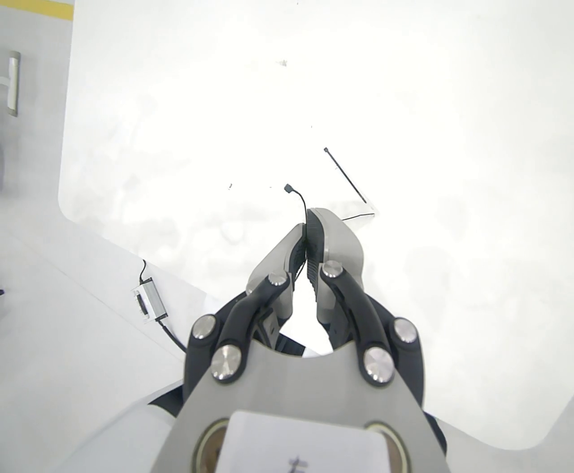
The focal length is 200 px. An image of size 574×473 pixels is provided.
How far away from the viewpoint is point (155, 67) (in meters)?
0.373

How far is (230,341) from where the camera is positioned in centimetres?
6.3

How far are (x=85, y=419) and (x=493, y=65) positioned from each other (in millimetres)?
3350

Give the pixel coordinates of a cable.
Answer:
(172, 337)

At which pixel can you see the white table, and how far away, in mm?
[179, 112], 367 mm

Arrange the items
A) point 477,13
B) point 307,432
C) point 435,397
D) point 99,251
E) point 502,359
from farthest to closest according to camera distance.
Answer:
point 99,251 → point 435,397 → point 502,359 → point 477,13 → point 307,432

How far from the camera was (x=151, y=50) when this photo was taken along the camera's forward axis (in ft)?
1.219

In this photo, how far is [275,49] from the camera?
30.3cm

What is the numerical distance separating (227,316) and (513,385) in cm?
38.2

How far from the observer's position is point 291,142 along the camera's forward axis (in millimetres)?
309

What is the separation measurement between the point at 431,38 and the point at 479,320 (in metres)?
0.358

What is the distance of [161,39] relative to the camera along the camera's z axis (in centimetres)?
36.2

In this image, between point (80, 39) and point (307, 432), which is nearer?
point (307, 432)

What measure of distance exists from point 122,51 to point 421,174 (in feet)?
1.953

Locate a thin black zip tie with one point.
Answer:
(289, 188)

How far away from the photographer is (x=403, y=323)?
0.070m

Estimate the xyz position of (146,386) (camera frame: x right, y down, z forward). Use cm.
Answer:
(-118.1, 123.4, 149.2)

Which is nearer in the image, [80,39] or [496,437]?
[496,437]

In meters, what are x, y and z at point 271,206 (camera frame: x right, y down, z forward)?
(-0.053, -0.025, 0.329)

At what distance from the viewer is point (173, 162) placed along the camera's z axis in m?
0.382
